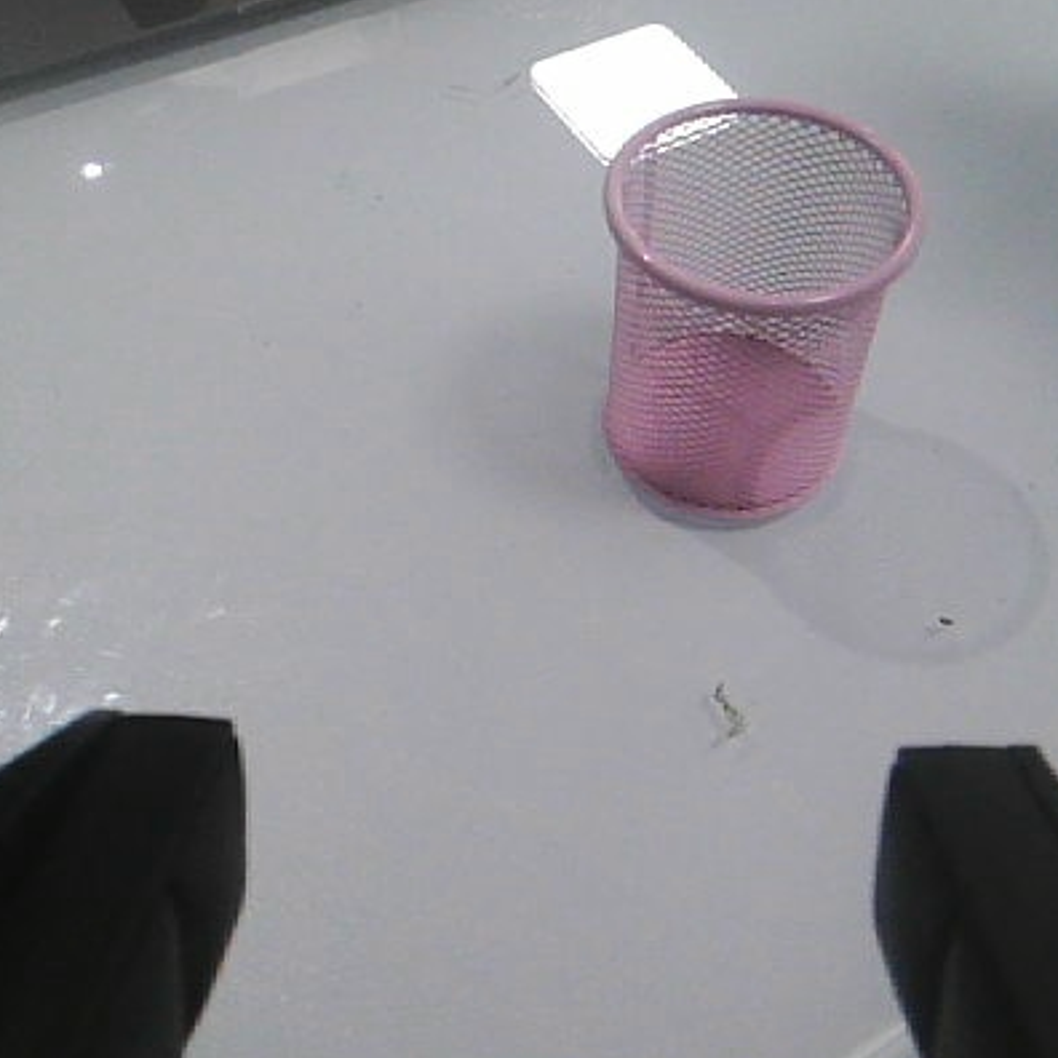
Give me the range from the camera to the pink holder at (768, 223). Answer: Relative to the camera, the pink holder at (768, 223) sits at a depth of 16.2 inches.
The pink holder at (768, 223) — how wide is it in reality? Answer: The real-world width of the pink holder at (768, 223) is close to 2.9 inches.
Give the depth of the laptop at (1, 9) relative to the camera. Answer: The depth of the laptop at (1, 9) is 22.1 inches.
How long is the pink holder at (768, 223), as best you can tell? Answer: The maximum extent of the pink holder at (768, 223) is roughly 4.9 inches.
